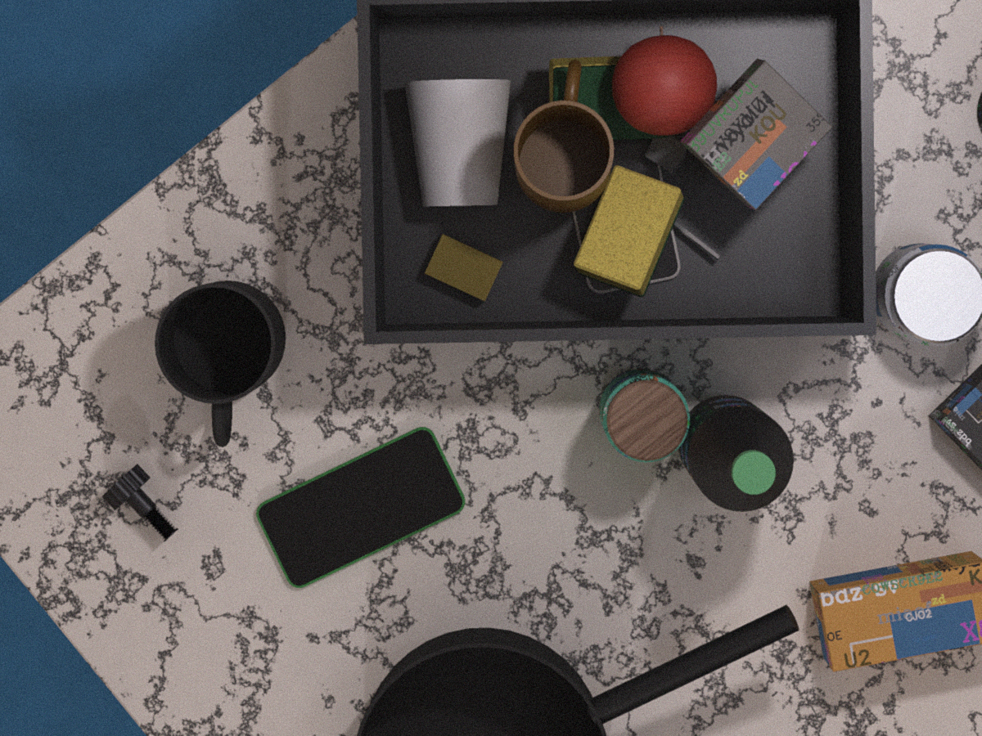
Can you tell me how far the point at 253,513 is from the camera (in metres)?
2.507

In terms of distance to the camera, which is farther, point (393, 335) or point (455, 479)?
point (455, 479)

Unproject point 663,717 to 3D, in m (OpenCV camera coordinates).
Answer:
(0.138, 0.280, 2.512)

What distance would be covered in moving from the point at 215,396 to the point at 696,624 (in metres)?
0.426

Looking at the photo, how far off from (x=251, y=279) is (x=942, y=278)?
1.792 feet

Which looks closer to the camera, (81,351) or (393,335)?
(393,335)

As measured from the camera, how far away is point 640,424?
236.7 cm

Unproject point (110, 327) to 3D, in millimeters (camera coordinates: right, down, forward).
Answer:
(-303, -32, 2500)

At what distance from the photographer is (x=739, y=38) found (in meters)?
2.482

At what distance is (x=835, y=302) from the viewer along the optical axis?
8.175 feet

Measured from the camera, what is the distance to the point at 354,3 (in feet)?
10.412

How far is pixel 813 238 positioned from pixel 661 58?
24.3cm

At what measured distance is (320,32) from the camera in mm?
3175

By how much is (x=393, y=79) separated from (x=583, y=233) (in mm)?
194

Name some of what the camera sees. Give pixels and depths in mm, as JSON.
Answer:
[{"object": "sponge", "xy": [628, 231], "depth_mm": 2390}, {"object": "jar", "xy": [929, 293], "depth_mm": 2372}]

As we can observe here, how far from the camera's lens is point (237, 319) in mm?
2495

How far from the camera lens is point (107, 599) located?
2.511 meters
